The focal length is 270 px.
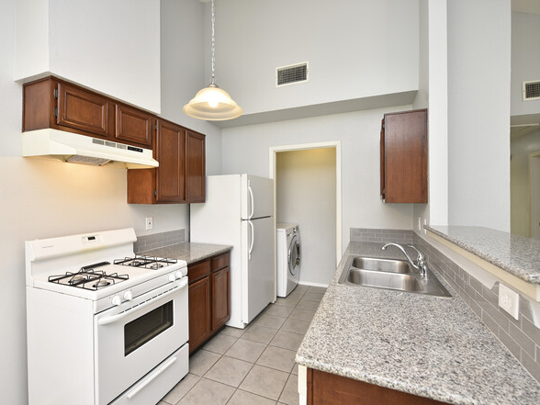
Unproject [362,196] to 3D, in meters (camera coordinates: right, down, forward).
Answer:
(1.18, -0.08, 3.42)

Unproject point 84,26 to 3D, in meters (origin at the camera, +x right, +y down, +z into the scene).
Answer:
(-1.25, -1.19, 1.77)

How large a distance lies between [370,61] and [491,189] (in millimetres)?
1838

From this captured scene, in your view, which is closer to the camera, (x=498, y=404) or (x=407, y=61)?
(x=498, y=404)

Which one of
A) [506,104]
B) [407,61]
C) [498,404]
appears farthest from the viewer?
[407,61]

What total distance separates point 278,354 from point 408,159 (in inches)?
83.5

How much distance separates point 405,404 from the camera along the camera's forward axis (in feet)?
2.74

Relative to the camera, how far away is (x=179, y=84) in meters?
3.24

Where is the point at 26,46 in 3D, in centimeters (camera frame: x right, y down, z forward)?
(-155, -99, 166)

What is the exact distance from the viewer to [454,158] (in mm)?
2174

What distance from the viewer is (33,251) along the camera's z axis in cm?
167

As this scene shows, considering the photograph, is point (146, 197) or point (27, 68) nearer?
point (27, 68)

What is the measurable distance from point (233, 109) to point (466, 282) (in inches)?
78.2

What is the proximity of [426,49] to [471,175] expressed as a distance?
45.4 inches

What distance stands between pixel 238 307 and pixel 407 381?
8.06 ft

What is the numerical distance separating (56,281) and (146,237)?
3.60 feet

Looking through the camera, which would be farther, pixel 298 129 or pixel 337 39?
pixel 298 129

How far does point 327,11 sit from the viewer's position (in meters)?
3.15

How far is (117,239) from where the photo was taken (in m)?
2.25

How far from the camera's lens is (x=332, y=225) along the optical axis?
4.43m

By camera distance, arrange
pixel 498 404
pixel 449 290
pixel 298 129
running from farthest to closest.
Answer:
pixel 298 129 → pixel 449 290 → pixel 498 404

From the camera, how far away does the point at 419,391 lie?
0.76m

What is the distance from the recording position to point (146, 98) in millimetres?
2272
